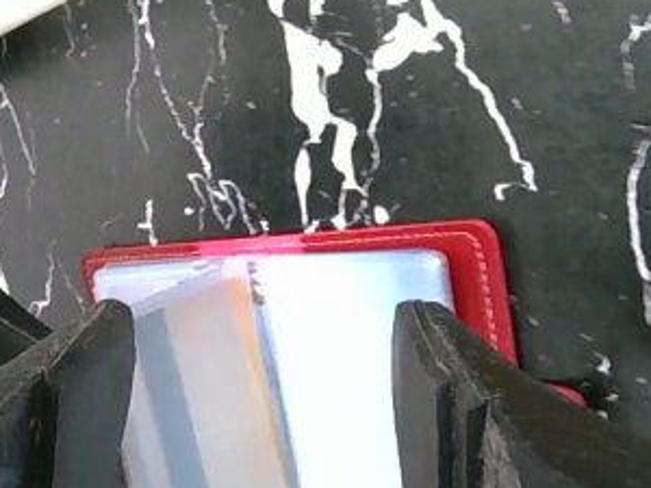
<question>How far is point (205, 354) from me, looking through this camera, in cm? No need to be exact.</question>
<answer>24 cm.</answer>
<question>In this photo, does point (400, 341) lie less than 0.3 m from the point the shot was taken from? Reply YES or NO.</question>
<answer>YES.</answer>
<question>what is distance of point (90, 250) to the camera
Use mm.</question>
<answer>302 mm.</answer>
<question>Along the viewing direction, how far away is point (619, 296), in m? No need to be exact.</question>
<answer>0.19 m.</answer>
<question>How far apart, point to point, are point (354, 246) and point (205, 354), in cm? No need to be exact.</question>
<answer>5 cm.</answer>
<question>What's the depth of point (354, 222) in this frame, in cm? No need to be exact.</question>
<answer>23 cm.</answer>
